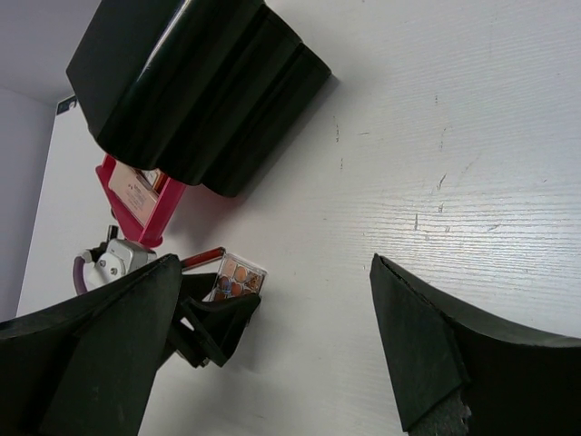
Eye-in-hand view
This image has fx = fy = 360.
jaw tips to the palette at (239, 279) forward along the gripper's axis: 5.6 inches
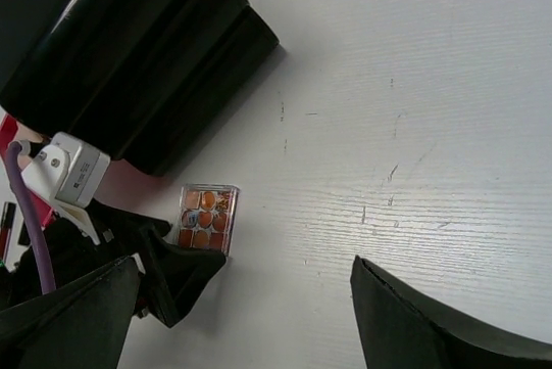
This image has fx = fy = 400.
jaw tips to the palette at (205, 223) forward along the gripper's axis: 7.0 inches
